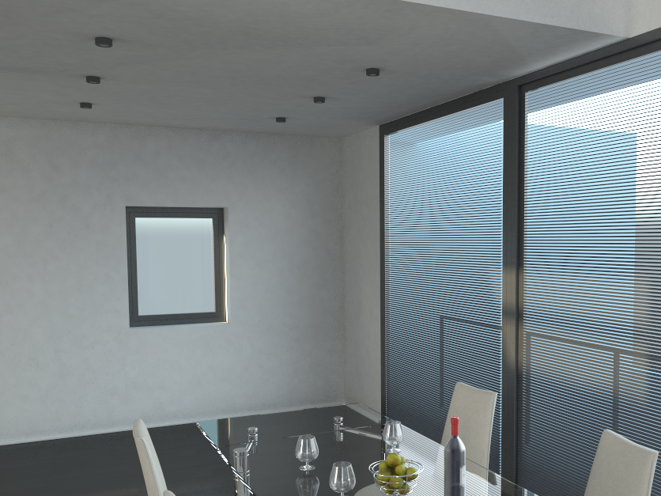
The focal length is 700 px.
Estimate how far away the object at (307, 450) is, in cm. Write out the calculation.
Opposite edges: (307, 434), (307, 471)
Real size: about 15.7 cm
Apparent size = 471 - 434 = 37 px
Depth = focal length * real size / apparent size = 700 * 15.7 / 37 = 297.0 cm
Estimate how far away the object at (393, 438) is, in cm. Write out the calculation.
Opposite edges: (388, 418), (388, 453)
Real size: about 15.7 cm
Apparent size = 453 - 418 = 35 px
Depth = focal length * real size / apparent size = 700 * 15.7 / 35 = 314.0 cm
